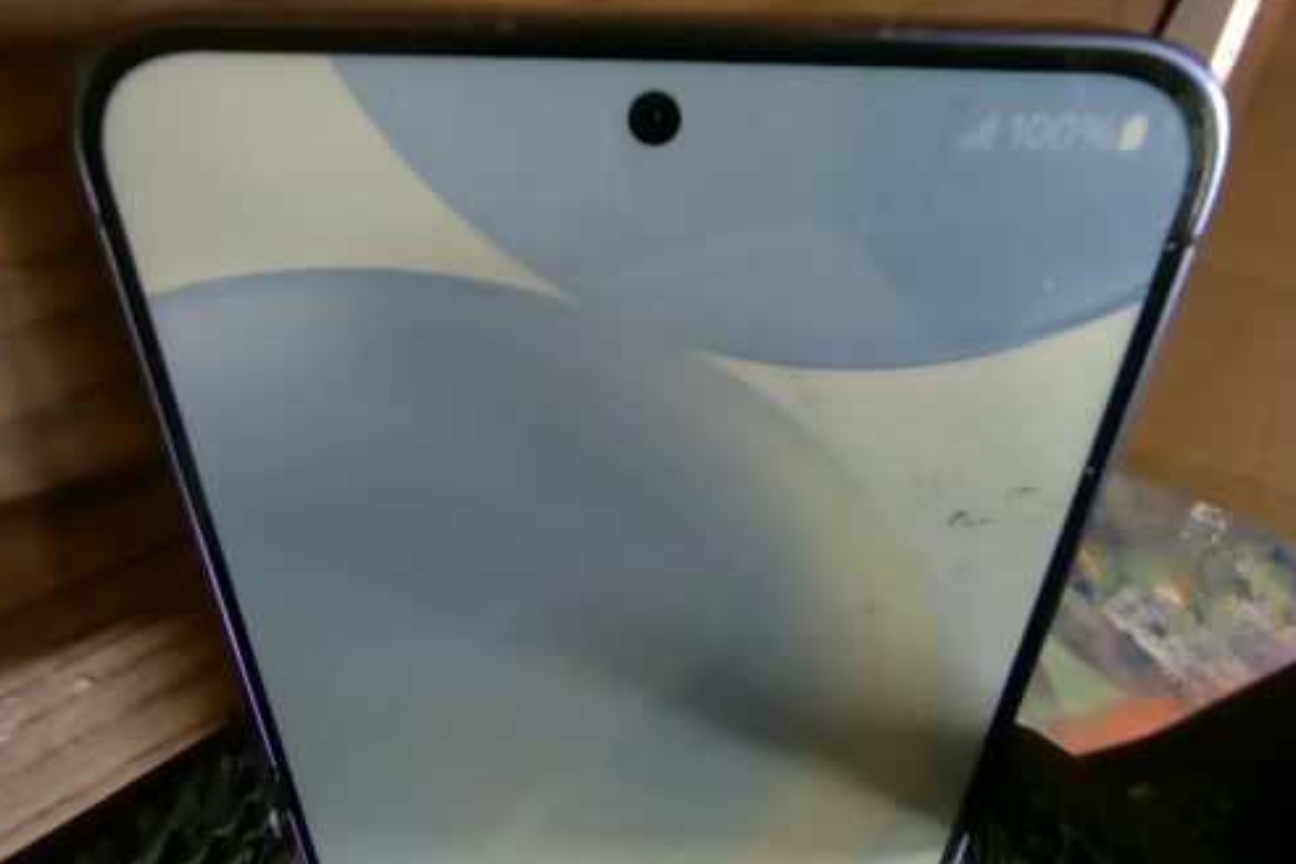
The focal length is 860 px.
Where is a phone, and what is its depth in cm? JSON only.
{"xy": [646, 320], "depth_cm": 6.6}
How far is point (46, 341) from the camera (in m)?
0.079
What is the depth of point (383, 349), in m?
0.067
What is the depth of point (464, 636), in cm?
8.2
